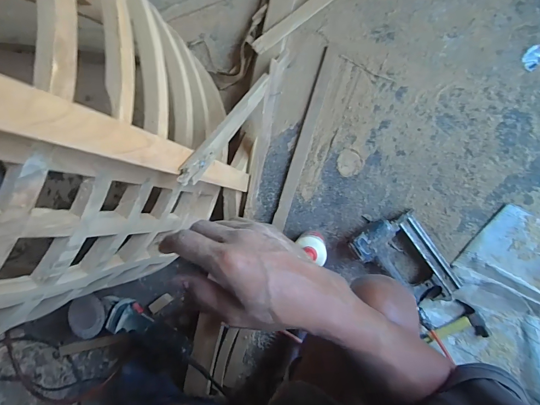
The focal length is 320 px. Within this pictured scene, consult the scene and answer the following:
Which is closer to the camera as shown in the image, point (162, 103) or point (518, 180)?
point (162, 103)

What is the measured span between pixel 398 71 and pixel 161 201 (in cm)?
59.4

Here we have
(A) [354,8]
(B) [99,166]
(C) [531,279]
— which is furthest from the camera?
(A) [354,8]

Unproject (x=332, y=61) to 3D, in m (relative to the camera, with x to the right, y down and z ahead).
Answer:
(0.148, -0.330, 0.753)

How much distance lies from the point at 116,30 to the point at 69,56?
8.7 centimetres

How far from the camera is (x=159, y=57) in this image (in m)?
0.446

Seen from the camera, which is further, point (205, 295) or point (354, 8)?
point (354, 8)

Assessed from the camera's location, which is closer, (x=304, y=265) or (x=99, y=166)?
(x=304, y=265)

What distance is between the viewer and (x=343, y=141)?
2.457 feet

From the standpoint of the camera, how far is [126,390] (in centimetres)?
76.3

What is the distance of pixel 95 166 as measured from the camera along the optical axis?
0.352m

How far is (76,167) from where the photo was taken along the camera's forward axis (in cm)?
33.2

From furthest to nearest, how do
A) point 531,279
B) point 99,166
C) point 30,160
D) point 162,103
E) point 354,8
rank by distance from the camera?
point 354,8 > point 531,279 > point 162,103 > point 99,166 > point 30,160

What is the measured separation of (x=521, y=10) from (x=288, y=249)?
851 mm

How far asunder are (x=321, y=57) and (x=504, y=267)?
61.6 cm

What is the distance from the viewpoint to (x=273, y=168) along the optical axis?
776 millimetres

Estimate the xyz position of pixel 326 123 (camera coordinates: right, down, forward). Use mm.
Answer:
(133, -183, 753)

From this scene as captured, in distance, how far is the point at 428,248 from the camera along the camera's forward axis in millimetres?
692

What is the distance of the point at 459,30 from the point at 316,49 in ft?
1.065

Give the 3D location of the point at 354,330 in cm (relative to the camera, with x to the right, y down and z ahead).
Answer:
(7.1, 10.6, 26.7)

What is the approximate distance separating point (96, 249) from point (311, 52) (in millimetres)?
617

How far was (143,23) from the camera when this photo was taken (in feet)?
1.451

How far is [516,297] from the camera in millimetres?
675
